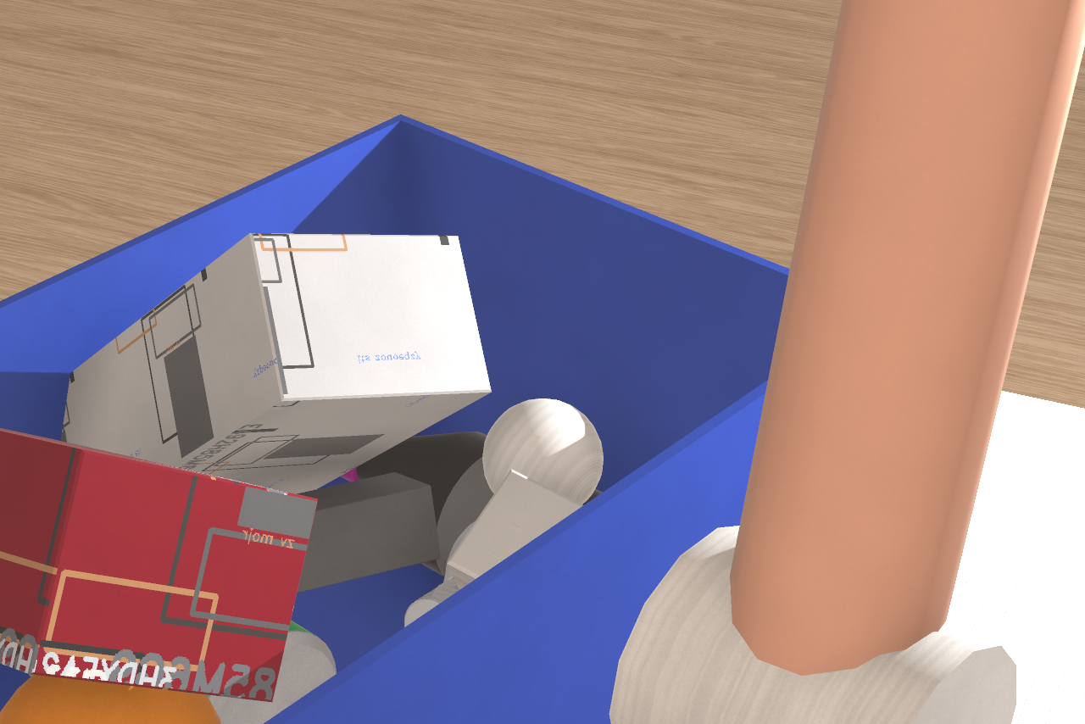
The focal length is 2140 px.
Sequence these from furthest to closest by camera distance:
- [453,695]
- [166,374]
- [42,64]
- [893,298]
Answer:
[42,64]
[166,374]
[453,695]
[893,298]

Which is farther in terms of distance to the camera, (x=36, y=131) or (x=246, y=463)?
(x=36, y=131)

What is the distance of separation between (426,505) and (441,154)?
0.190m

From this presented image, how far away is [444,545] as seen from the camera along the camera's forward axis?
0.902 m

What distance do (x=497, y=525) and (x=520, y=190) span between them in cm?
19.8

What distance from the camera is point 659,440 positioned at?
921 millimetres

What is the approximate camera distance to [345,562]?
2.654 ft

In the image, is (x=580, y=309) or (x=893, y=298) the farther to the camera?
(x=580, y=309)

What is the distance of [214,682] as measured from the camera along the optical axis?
0.667m

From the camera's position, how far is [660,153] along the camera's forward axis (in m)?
2.699

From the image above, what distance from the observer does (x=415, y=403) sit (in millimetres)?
767

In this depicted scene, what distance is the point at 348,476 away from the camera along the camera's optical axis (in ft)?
3.151

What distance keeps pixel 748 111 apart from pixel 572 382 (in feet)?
6.247

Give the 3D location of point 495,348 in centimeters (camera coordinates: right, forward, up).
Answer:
(-2.1, 97.1, 0.6)

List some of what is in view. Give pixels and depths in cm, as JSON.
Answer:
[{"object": "box", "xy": [288, 360], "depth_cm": 72.8}]

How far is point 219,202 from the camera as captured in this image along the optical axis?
0.886 metres

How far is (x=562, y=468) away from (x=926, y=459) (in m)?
0.243

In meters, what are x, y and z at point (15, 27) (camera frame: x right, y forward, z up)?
(-0.753, 3.057, 0.478)
